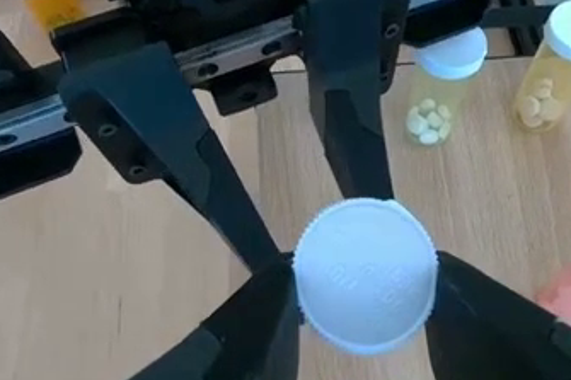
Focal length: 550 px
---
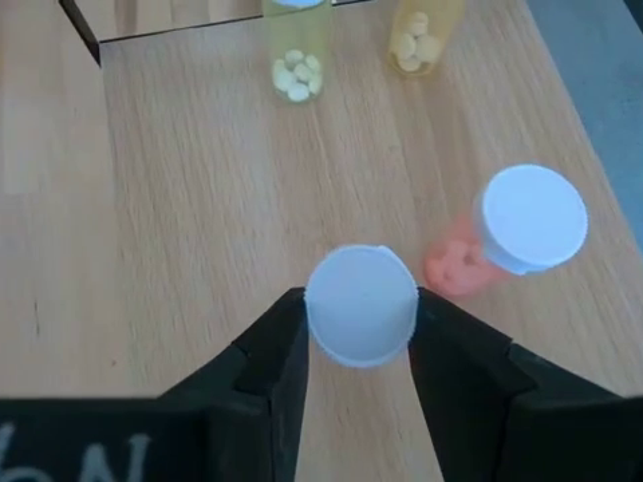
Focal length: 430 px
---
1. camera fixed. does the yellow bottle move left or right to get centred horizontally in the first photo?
left
